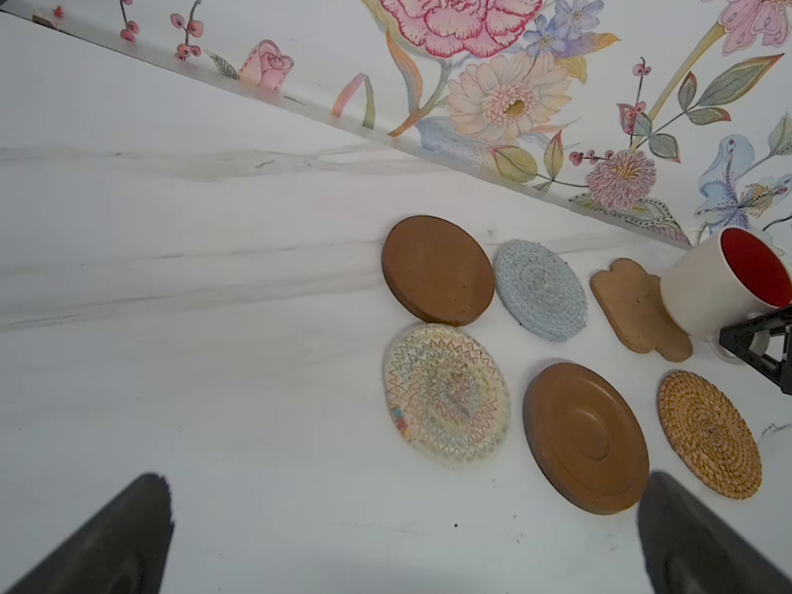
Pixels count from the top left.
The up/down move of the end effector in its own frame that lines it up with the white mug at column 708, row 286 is 15.8 cm down.
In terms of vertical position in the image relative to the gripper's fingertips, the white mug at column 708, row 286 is further up.
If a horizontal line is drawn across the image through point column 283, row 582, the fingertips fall above it.
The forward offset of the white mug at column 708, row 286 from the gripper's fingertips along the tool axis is 31.2 cm.
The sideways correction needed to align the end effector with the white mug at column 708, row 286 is 27.9 cm to the right.
